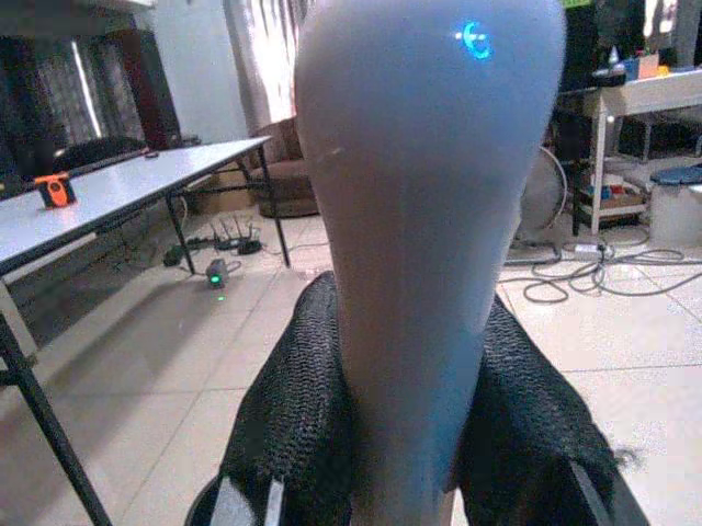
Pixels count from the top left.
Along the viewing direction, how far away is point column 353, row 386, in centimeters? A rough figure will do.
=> 6
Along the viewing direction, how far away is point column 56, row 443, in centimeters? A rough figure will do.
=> 86
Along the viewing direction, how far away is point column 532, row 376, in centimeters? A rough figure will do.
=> 6
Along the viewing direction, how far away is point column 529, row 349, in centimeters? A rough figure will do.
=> 7
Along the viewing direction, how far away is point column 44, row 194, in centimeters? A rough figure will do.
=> 115
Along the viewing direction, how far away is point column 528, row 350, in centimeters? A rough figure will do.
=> 7
